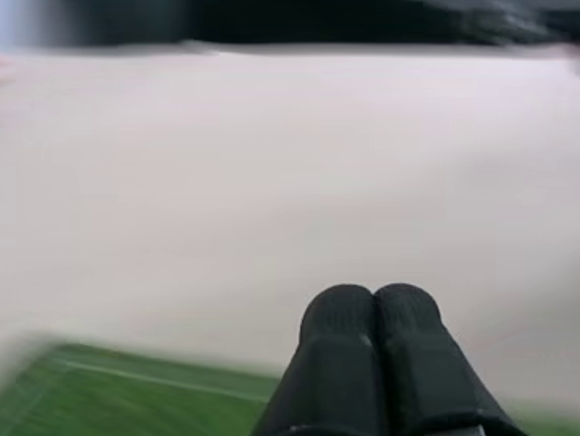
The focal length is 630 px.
Quick one: depth of pixel (x=418, y=373)? No need to be exact. -> 7cm
Camera-to-pixel (x=137, y=389) range? No need to be exact. -> 24cm
Is pixel (x=399, y=293) or is pixel (x=134, y=432) the farther one from the camera? -> Pixel (x=134, y=432)
What's the range from the camera to pixel (x=437, y=339)? No need to be exact. -> 8cm
How far is pixel (x=221, y=420) from where the picture was taken? No need to be exact. -> 22cm
Depth reading at pixel (x=118, y=400)? No need to be exact. -> 23cm
